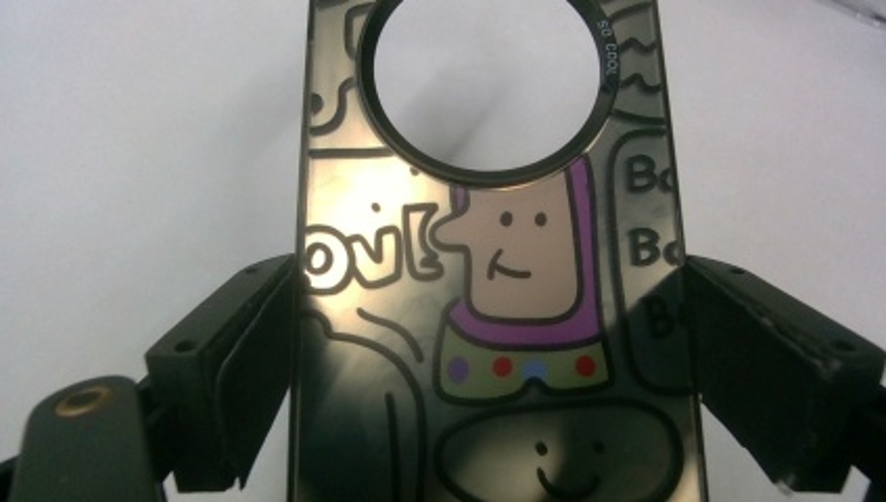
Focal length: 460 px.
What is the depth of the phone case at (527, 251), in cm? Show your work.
Actual size ≈ 7.0 cm
Edges: (299, 251), (682, 251)
Size in the image = 682 − 299 = 383 px
Depth = focal length × actual size ÷ size in the image = 460 × 7.0 ÷ 383 = 8.4 cm
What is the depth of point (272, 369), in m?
0.077
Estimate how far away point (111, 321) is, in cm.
13.2
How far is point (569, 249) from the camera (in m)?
0.082
